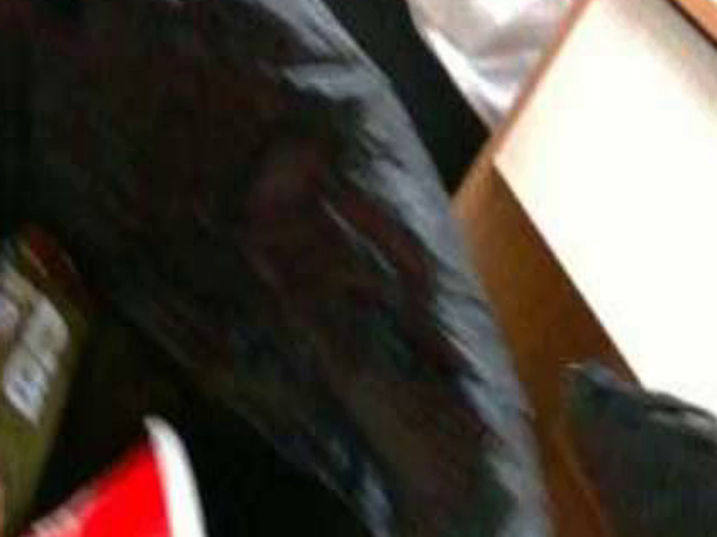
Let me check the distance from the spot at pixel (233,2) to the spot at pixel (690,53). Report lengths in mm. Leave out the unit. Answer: 487
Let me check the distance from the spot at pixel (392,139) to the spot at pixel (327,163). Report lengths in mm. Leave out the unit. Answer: 18
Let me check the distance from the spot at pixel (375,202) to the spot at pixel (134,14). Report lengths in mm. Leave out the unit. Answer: 74
